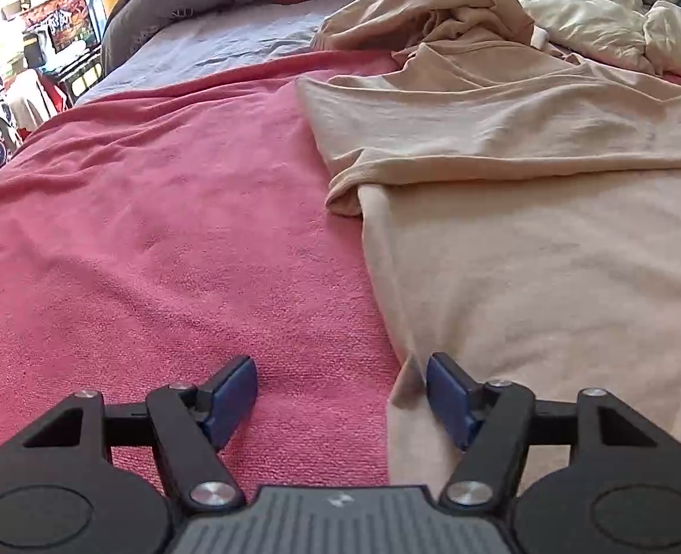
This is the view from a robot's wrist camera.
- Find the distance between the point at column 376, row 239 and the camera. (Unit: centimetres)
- about 19.2 cm
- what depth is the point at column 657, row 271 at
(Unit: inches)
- about 6.6 in
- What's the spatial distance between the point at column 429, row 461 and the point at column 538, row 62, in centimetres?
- about 35.1 cm
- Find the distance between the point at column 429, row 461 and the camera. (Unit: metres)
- about 0.123 m
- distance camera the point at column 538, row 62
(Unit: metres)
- about 0.325 m
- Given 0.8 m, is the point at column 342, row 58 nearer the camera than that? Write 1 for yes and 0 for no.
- 1
